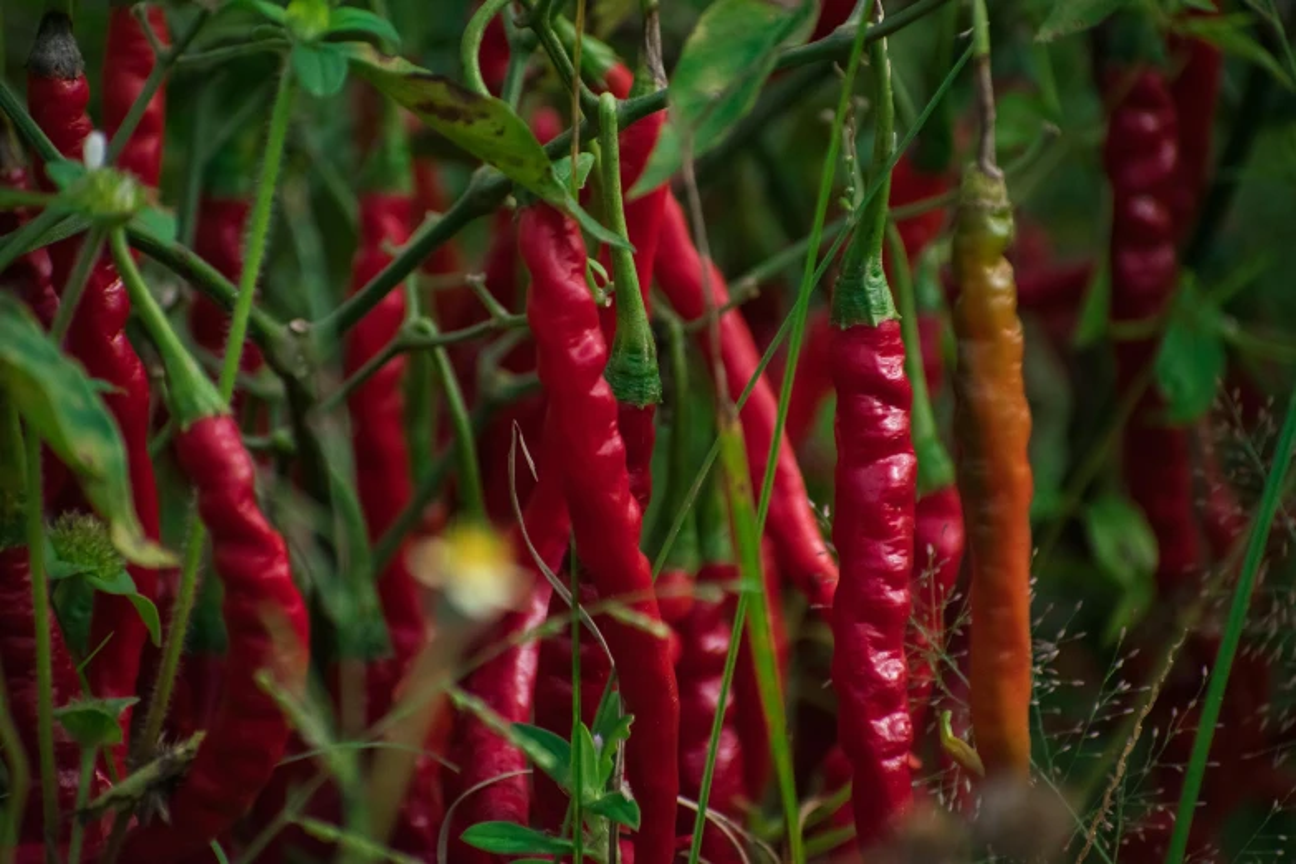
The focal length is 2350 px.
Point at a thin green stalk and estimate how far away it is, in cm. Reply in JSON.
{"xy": [40, 631], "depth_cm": 40.3}
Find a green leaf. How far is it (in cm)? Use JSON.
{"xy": [475, 129], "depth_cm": 40.1}
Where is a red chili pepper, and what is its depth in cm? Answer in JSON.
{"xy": [871, 510], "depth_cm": 46.4}
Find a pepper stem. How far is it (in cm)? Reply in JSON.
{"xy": [629, 298], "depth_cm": 43.7}
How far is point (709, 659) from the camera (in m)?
0.510
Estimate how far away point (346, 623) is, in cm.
52.7
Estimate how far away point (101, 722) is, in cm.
41.3
